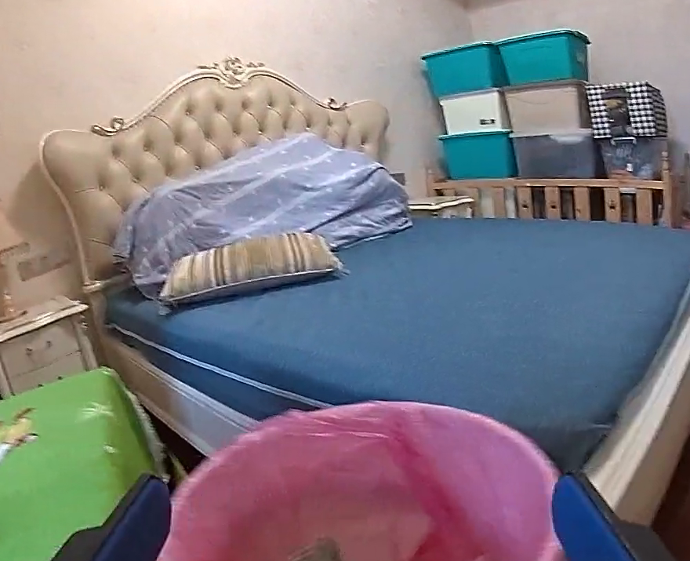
Depth to the spot at (24, 231), please.
1) 33 cm
2) 58 cm
3) 101 cm
4) 178 cm
4
Depth to the spot at (346, 8), please.
1) 1230 cm
2) 472 cm
3) 293 cm
4) 762 cm
3
Depth to the spot at (637, 501), please.
1) 86 cm
2) 56 cm
3) 208 cm
4) 134 cm
2
Depth to the spot at (81, 20), please.
1) 87 cm
2) 400 cm
3) 186 cm
3
Depth to the spot at (174, 209), please.
1) 89 cm
2) 45 cm
3) 174 cm
3
